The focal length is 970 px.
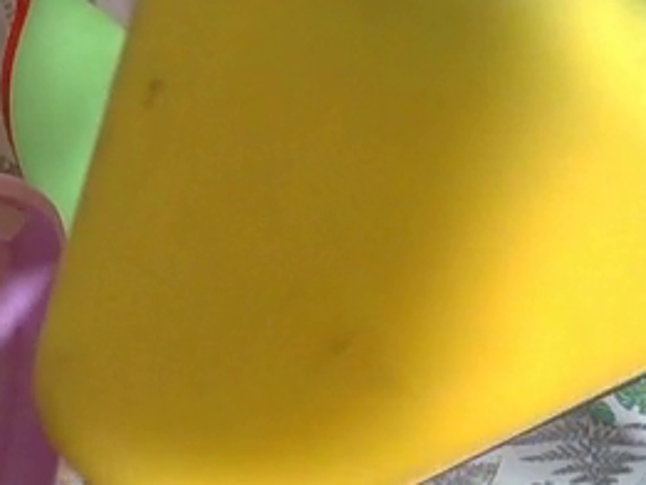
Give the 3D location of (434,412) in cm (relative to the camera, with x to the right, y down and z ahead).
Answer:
(0.5, 0.8, 4.5)

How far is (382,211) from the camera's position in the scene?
0.042 metres

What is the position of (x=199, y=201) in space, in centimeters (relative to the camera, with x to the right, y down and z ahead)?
(-0.6, -0.2, 4.4)

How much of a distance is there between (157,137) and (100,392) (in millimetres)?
15

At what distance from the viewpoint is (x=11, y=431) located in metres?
0.095

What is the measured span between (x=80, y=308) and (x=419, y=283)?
1.9cm

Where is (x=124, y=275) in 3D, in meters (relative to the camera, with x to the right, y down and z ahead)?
(-0.010, 0.002, 0.048)

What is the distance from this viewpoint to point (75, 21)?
0.425 meters

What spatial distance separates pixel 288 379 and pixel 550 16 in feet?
0.064

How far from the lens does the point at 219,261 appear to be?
45mm

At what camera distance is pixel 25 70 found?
0.425 m

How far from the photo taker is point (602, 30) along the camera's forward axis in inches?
1.52

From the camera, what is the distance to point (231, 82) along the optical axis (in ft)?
0.139

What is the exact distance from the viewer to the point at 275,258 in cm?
4.4

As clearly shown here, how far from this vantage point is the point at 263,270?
0.044 meters

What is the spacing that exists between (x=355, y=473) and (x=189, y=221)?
0.052ft
